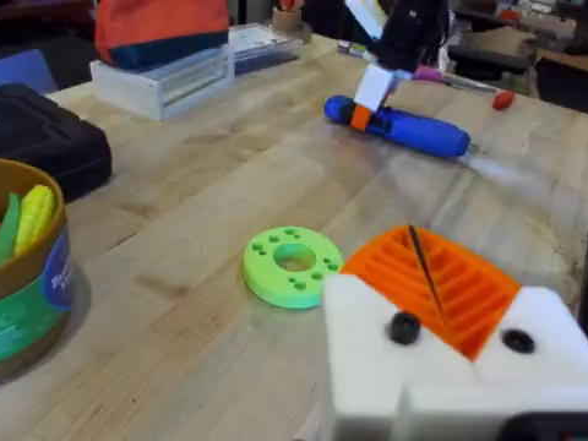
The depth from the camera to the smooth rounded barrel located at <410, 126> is 59 centimetres.
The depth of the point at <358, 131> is 64 centimetres.
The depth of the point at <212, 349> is 33 centimetres.
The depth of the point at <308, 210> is 48 centimetres.
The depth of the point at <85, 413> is 28 centimetres.
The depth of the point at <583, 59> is 168 centimetres.
